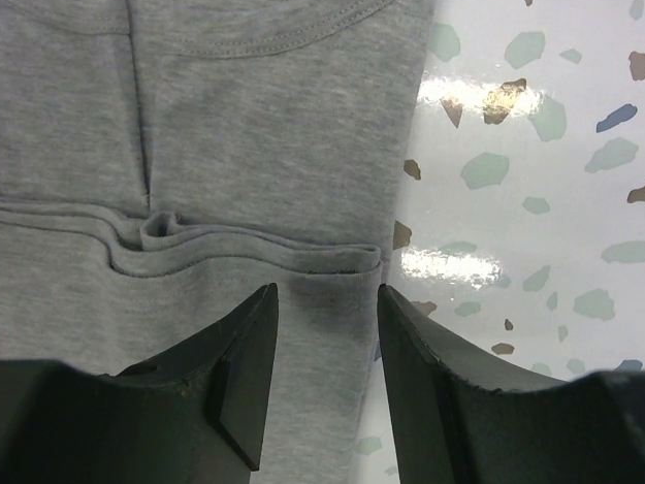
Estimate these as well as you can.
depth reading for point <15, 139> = 6.8 in
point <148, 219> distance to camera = 6.5 in
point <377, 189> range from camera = 6.4 in
